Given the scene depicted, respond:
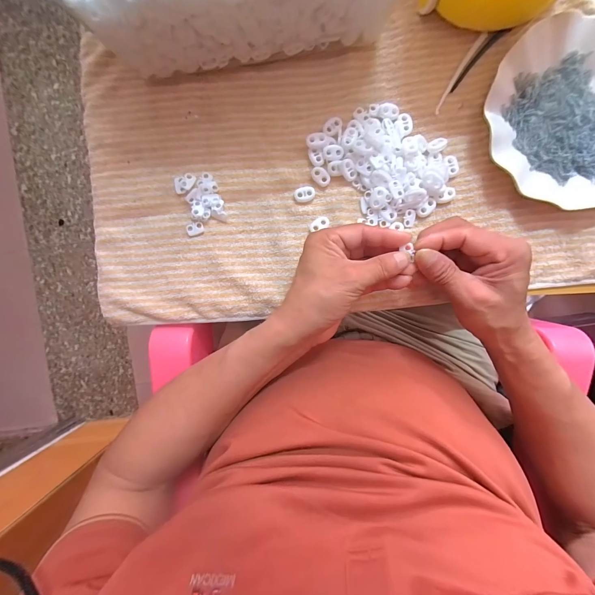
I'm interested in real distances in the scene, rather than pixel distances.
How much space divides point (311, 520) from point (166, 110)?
400mm

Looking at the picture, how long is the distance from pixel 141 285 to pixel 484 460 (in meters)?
0.37

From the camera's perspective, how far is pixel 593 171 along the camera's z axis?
0.30 meters

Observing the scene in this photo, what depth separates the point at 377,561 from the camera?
0.18 m

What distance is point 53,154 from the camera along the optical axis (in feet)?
2.80

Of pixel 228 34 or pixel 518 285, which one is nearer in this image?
pixel 518 285

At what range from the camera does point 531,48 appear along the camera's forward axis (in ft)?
0.94

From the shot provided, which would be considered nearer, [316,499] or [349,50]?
[316,499]

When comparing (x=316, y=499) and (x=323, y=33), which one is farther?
(x=323, y=33)

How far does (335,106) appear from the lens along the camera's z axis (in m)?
0.31

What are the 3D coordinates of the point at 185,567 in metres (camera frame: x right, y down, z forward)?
(-0.069, 0.165, 0.177)

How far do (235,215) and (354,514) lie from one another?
0.948 ft

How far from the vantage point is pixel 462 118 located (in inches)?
12.08

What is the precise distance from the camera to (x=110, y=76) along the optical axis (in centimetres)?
31.3

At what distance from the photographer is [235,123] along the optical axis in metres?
0.31

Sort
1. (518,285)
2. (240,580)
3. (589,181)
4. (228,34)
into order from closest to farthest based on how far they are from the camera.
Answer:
(240,580) → (518,285) → (228,34) → (589,181)

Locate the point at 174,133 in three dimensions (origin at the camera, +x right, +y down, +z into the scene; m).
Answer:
(-0.132, -0.177, 0.312)

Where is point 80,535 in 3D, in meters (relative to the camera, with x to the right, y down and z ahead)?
(-0.161, 0.177, 0.215)

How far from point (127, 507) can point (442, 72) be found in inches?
20.59

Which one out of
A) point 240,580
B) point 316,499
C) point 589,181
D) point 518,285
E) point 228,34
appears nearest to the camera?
point 240,580

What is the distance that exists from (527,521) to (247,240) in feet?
1.08

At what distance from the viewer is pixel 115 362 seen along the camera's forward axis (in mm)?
848

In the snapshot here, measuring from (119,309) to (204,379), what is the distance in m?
0.14
